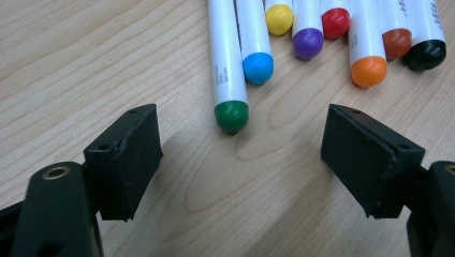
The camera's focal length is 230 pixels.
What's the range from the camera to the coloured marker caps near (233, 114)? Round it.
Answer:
10 centimeters
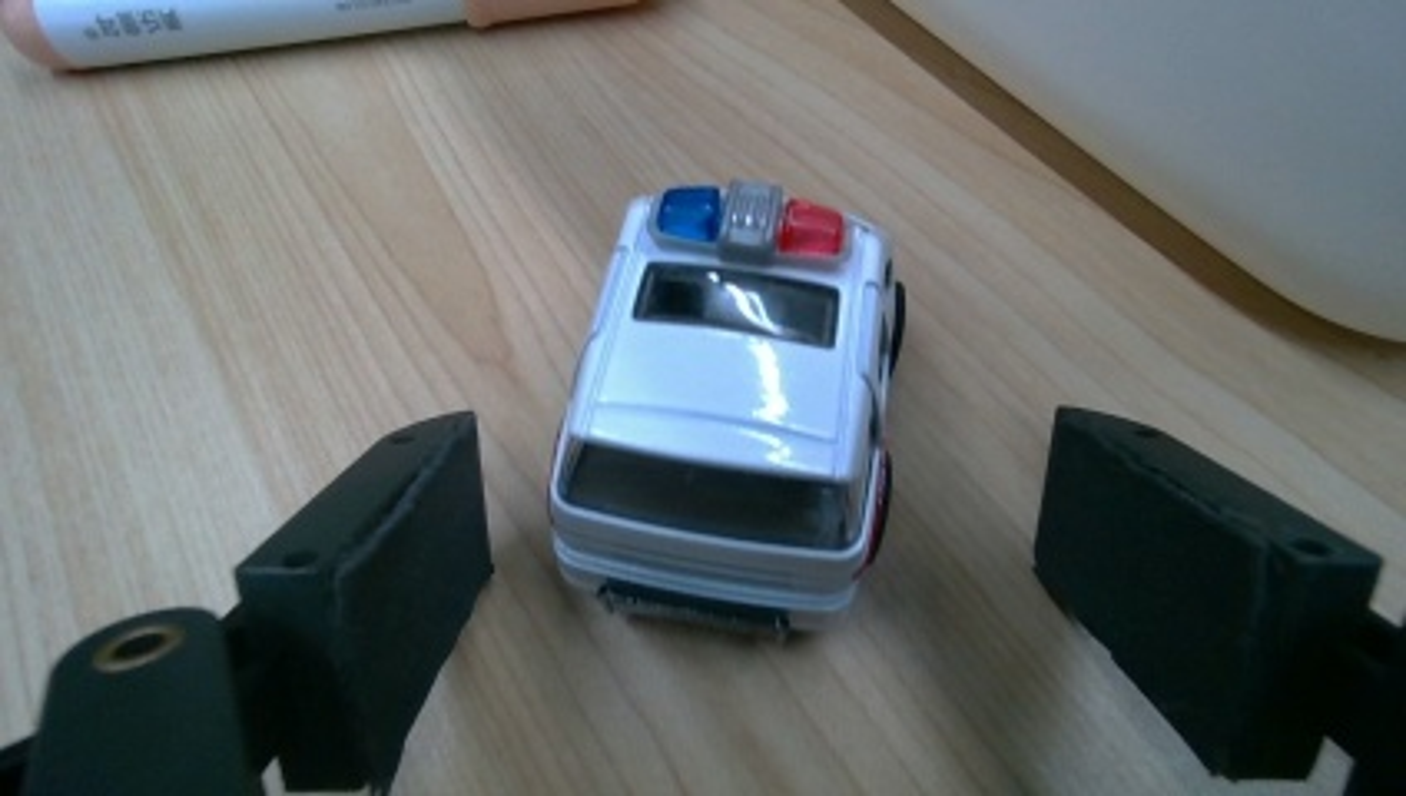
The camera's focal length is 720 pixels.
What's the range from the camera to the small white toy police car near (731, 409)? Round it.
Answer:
8 centimeters
